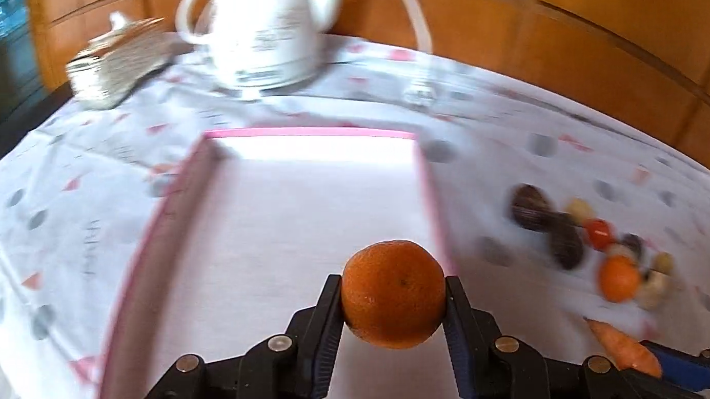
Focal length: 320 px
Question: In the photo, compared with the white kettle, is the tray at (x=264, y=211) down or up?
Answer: down

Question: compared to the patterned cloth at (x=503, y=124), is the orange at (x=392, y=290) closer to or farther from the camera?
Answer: closer

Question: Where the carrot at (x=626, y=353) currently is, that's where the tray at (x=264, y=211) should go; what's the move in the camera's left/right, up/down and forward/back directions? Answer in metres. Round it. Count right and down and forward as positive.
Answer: +0.22, +0.07, -0.10

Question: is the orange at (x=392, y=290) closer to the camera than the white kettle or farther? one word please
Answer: closer

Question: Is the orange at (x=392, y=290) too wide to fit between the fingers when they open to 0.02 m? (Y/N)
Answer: Y.

